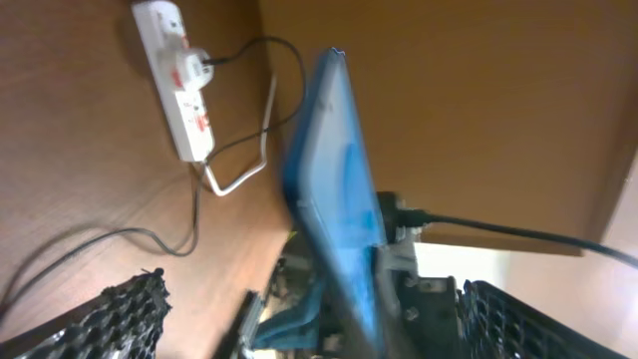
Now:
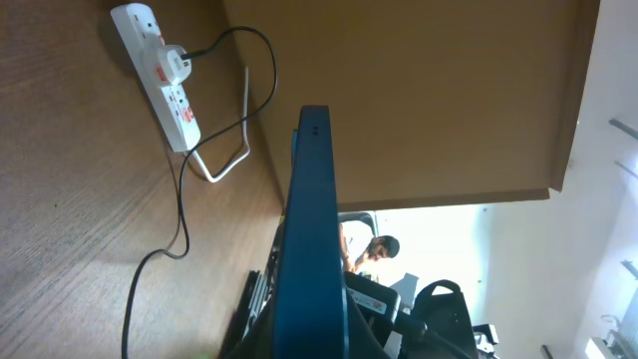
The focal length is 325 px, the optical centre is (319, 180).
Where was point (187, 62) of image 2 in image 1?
[208, 68]
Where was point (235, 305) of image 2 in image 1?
[226, 329]
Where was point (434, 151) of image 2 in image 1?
[460, 187]
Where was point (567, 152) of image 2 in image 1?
[609, 208]
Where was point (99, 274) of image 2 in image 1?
[73, 294]
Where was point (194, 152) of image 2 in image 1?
[207, 163]
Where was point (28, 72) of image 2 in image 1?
[25, 65]
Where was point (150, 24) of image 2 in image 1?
[174, 24]
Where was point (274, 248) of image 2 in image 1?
[277, 267]
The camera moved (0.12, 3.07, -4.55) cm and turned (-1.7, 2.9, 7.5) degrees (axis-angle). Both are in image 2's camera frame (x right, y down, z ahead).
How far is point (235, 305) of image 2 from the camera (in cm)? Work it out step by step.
In image 1: (226, 329)
Lens distortion: small
Without the rotation = (226, 329) rotated by (1.7, -2.9, -7.5) degrees = (229, 331)
Disparity in y = 331 - 305 = 26 px
Pixels from centre = 331 - 180 = 151 px
Depth = (focal length × move down - pixels from centre × move ahead) / disparity = (325 × 3.07 - 151 × (-4.55)) / 26 = (997.75 - (-687.05)) / 26 = 1684.8 / 26 = 64.8 cm
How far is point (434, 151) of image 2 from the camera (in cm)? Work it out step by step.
In image 1: (460, 187)
Lens distortion: small
Without the rotation = (460, 187) rotated by (1.7, -2.9, -7.5) degrees = (440, 160)
Disparity in y = 160 - 151 = 9 px, too small to triangulate
Depth by eye ≈ 88.3 cm
